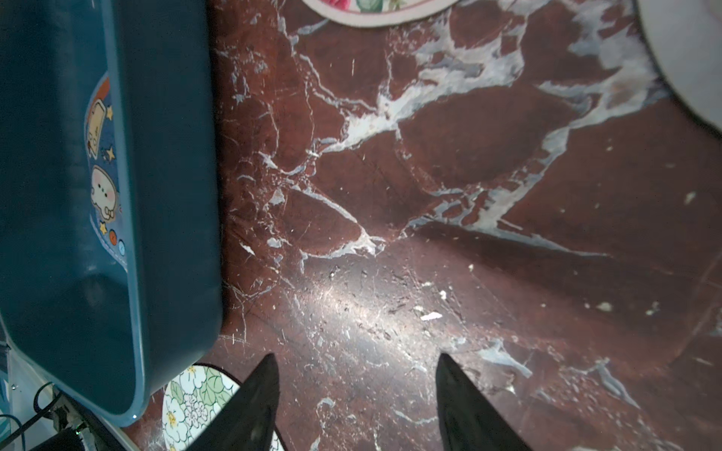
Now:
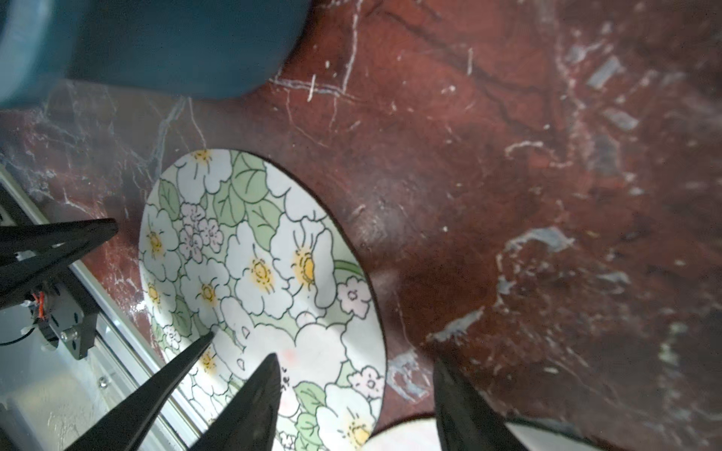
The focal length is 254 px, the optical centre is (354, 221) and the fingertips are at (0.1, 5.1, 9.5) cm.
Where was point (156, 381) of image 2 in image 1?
out of view
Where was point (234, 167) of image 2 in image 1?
[207, 375]
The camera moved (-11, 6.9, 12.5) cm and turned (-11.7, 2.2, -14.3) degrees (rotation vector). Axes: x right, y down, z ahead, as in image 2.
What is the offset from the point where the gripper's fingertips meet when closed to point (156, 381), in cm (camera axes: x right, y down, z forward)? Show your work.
Same point in image 1: out of view, so can't triangulate
Depth: about 11.8 cm
Right of the camera: about -9.2 cm
Down from the camera: about 7.0 cm
Offset = (right, down, depth) - fingertips = (-9.2, 7.0, 11.8) - (0.1, 5.1, 9.5) = (-9.3, 1.9, 2.3) cm
Between the fingers? no
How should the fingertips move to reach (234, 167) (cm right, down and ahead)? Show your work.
Same point in image 1: (207, 375)
Lens distortion: small, but non-square pixels can throw off triangulation
Depth: about 12.3 cm
Right of the camera = (x - centre x) * depth / focal length = (234 - 354) * 12.3 / 254 = -5.8 cm
Down from the camera = (y - centre y) * depth / focal length = (167 - 221) * 12.3 / 254 = -2.6 cm
Offset = (right, down, depth) - fingertips = (-5.8, -2.6, 12.3) - (0.1, 5.1, 9.5) = (-5.9, -7.7, 2.8) cm
Between the fingers? no
